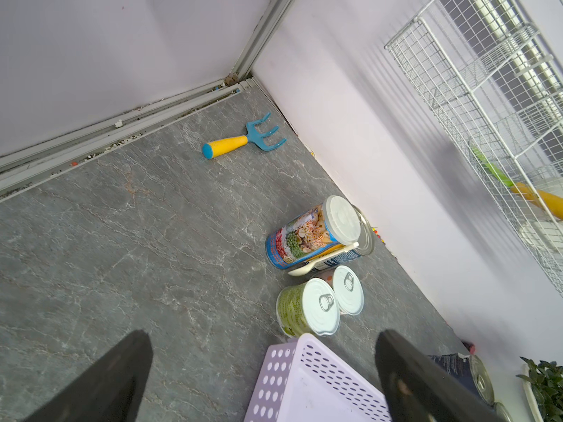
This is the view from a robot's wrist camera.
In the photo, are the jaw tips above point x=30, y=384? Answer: Yes.
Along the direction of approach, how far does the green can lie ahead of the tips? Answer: 17.8 centimetres forward.
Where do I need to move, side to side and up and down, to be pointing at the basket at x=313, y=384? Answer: 8.1 centimetres to the right and 29.3 centimetres down, then it's aligned.
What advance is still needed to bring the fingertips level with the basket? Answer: The basket is 14.3 centimetres ahead.
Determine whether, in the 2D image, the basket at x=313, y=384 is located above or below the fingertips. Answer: The basket at x=313, y=384 appears below the fingertips in the 2D image.
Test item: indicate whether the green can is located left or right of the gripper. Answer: The answer is right.
